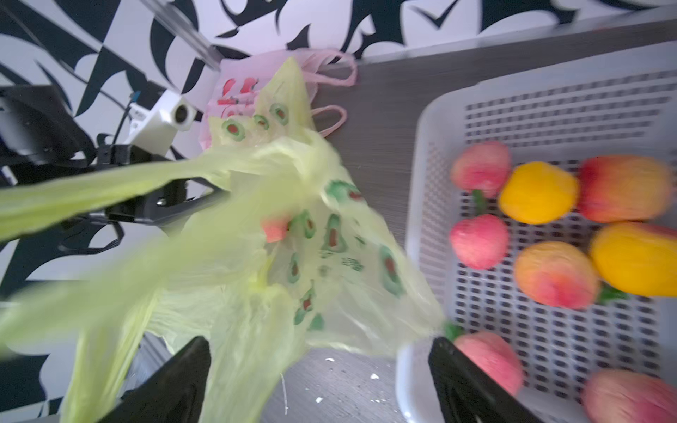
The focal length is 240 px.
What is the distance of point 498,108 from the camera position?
0.892ft

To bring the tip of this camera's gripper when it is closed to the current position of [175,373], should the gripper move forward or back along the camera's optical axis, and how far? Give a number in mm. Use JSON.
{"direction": "back", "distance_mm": 25}

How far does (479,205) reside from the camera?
32.1cm

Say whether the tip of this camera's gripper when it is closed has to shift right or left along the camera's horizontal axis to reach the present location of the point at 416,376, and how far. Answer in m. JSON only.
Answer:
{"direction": "right", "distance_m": 0.094}

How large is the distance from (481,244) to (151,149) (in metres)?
0.382

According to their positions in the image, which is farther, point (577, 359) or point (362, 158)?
point (362, 158)

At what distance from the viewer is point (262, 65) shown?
2.020ft

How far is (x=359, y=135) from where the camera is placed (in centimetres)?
46.2

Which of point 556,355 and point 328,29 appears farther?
point 328,29

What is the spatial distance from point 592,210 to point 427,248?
162 mm

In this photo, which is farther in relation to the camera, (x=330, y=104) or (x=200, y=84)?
(x=200, y=84)

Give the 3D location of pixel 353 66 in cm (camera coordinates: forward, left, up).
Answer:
(49.7, -5.7, 28.9)

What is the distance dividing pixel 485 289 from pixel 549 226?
0.340ft

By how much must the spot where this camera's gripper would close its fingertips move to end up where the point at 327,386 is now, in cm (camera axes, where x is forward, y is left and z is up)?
(28.5, -0.1, -20.8)

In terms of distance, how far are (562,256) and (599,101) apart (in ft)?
0.485

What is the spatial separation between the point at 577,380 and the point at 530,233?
5.86 inches

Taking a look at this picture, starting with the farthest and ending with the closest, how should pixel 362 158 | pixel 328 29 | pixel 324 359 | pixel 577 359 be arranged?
pixel 328 29
pixel 362 158
pixel 324 359
pixel 577 359

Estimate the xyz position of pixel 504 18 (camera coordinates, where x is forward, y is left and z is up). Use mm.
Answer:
(361, -272, 277)

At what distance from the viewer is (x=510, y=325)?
286 millimetres

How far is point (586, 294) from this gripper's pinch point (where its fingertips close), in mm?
275

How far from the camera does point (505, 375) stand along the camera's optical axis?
23.1 centimetres

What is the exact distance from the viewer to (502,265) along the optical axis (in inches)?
11.93

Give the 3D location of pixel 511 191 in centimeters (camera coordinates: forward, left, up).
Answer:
(26.8, -21.1, 2.3)

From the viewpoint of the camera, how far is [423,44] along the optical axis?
444mm

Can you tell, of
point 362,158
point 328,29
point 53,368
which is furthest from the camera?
point 53,368

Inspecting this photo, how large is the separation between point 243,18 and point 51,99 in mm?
455

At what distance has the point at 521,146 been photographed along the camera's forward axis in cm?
30.4
